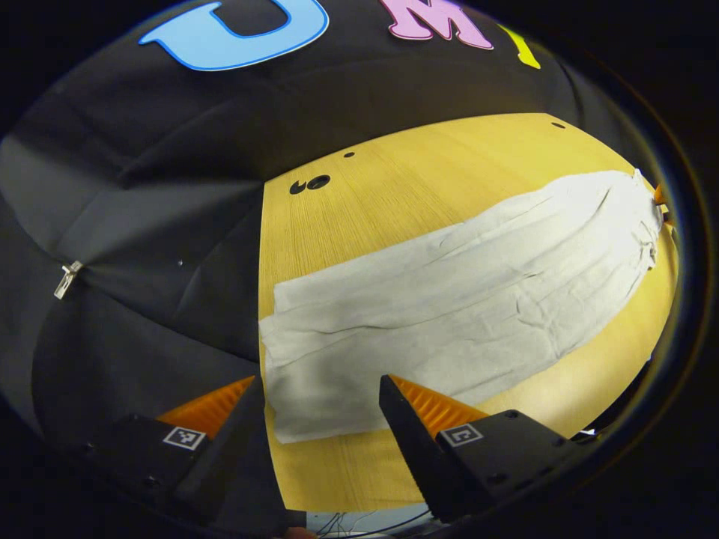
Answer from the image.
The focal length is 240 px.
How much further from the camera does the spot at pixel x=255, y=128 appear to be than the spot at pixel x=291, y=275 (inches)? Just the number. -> 3.8
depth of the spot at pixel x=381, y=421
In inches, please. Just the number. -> 6.9
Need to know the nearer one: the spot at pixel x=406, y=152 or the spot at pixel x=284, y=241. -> spot at pixel x=284, y=241
